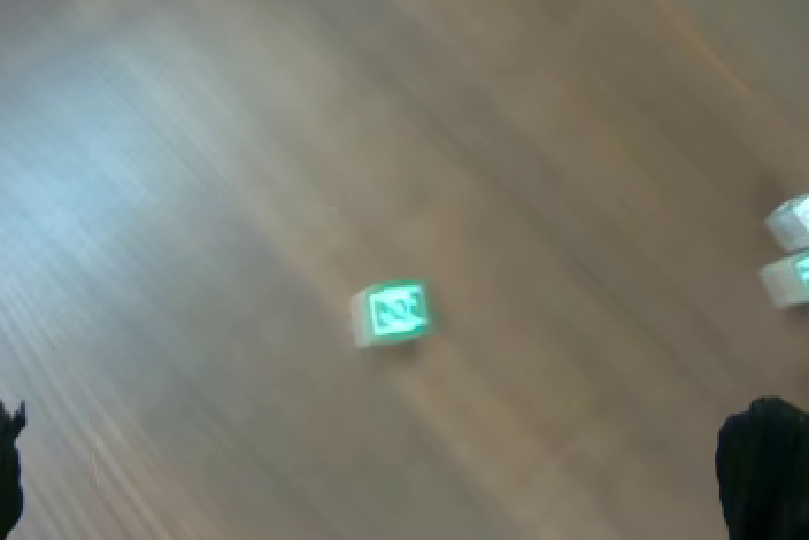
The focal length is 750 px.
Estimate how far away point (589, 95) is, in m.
0.541
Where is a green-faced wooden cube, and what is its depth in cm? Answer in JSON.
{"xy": [391, 304], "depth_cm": 41.5}
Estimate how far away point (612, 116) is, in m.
0.540
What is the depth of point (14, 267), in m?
0.394
